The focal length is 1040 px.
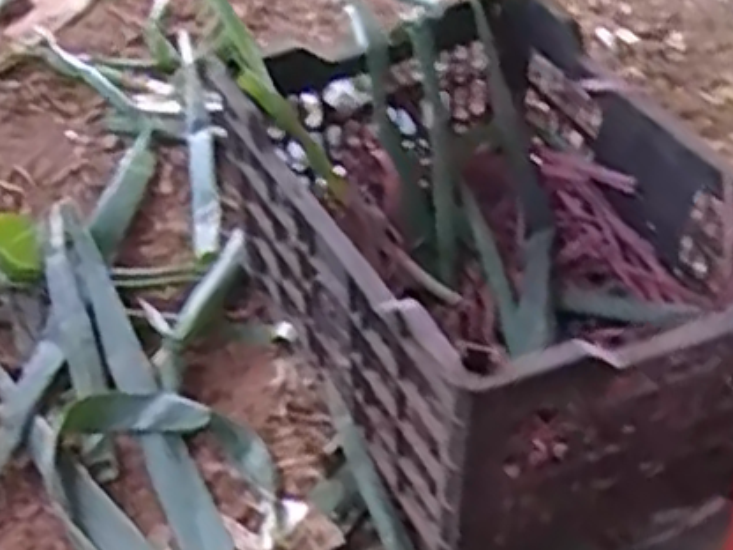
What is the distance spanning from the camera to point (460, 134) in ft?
3.543

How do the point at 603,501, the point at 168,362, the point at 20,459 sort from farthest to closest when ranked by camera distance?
the point at 168,362 > the point at 20,459 > the point at 603,501

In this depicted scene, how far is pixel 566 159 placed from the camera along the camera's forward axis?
1.021 meters

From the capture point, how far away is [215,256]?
43.27 inches

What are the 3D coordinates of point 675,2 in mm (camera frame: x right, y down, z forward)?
(447, -394, 1551)

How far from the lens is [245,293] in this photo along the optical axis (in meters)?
1.060

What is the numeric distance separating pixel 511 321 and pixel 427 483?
0.195 metres

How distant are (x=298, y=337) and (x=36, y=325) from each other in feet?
0.891

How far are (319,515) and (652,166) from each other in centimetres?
41.7

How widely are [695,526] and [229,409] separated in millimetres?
424

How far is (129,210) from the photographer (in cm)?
116.0

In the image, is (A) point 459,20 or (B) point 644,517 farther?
(A) point 459,20

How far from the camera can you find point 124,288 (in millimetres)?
1073

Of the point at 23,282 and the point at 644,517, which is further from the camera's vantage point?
the point at 23,282

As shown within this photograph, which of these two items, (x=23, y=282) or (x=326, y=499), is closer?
(x=326, y=499)

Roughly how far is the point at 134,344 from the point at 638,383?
0.505 m

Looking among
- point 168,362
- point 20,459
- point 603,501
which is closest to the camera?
point 603,501

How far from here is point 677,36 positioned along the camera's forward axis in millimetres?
1478

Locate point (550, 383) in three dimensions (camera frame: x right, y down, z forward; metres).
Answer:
(0.122, 0.072, 0.695)

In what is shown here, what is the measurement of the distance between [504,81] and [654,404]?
1.340ft

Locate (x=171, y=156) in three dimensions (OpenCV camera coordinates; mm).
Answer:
(-235, -144, 1244)

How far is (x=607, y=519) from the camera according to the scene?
0.817m

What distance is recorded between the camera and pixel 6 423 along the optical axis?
0.947 meters
